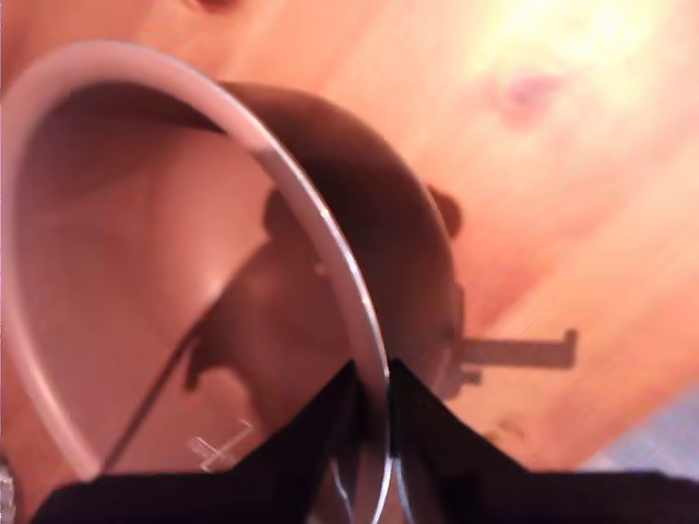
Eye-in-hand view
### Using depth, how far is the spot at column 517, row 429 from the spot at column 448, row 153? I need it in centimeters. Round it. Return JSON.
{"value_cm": 15}

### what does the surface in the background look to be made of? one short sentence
It looks like it's made of wood.

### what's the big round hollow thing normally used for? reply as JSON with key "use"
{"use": "holding or mixing food"}

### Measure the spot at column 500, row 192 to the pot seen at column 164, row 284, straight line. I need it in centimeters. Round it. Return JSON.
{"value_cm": 16}

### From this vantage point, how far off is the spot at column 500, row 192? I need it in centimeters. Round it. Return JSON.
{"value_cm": 23}

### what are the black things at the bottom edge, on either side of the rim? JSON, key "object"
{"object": "gripper fingers"}

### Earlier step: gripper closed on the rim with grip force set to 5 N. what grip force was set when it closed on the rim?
5 N

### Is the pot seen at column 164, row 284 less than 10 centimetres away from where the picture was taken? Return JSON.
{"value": false}

